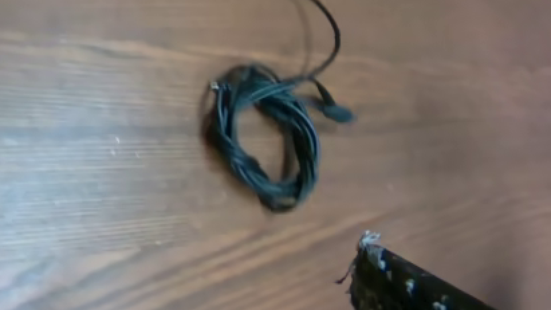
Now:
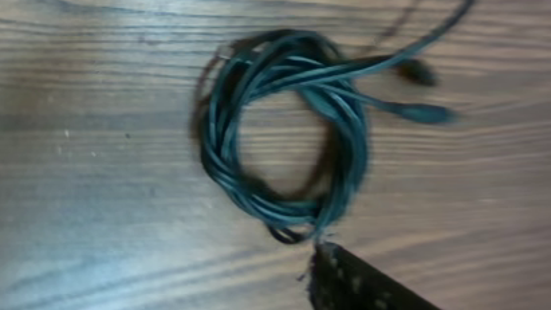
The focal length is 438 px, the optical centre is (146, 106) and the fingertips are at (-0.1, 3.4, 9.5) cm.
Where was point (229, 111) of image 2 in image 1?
[230, 110]
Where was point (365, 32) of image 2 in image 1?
[287, 76]
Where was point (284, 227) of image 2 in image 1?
[280, 205]
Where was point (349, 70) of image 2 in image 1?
[290, 87]
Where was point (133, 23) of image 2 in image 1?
[153, 66]
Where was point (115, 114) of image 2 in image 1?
[150, 127]
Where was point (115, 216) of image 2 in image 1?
[159, 208]
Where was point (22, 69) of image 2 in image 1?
[82, 94]
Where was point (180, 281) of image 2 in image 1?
[215, 265]
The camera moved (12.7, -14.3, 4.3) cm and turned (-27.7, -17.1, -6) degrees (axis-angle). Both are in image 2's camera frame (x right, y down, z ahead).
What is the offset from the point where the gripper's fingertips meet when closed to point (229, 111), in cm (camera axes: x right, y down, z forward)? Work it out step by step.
Same point in image 1: (230, 110)
Lens distortion: small
Without the rotation = (230, 110) rotated by (27.7, 17.1, 6) degrees = (414, -114)
Shift in y = -114 - 111 = -225 px
Pixels from centre = -114 - 106 = -220 px
Depth = (focal length * move down - pixels from centre * move ahead) / shift = (438 * (-14.3) - (-220) * 4.3) / (-225) = (-6263.4 - (-946)) / (-225) = -5317.4 / (-225) = 23.6 cm
Right of the camera = (x - centre x) * depth / focal length = (229 - 146) * 23.6 / 438 = 4.5 cm
Down from the camera = (y - centre y) * depth / focal length = (111 - 106) * 23.6 / 438 = 0.3 cm
From the fingertips = (right, down, depth) - fingertips = (4.5, 0.3, 23.6) - (-0.1, 3.4, 9.5) = (4.6, -3.1, 14.1) cm
Would the fingertips close on that exact spot? no
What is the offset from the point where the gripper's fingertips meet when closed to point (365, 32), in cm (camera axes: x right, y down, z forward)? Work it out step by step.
Same point in image 1: (287, 76)
Lens distortion: small
Without the rotation = (287, 76) rotated by (27.7, 17.1, 6) degrees = (516, -163)
Shift in y = -163 - 32 = -195 px
Pixels from centre = -163 - 106 = -269 px
Depth = (focal length * move down - pixels from centre * move ahead) / shift = (438 * (-14.3) - (-269) * 4.3) / (-195) = (-6263.4 - (-1156.7)) / (-195) = -5106.7 / (-195) = 26.2 cm
Right of the camera = (x - centre x) * depth / focal length = (365 - 146) * 26.2 / 438 = 13.1 cm
Down from the camera = (y - centre y) * depth / focal length = (32 - 106) * 26.2 / 438 = -4.4 cm
From the fingertips = (right, down, depth) - fingertips = (13.1, -4.4, 26.2) - (-0.1, 3.4, 9.5) = (13.2, -7.8, 16.7) cm
Would the fingertips close on that exact spot? no
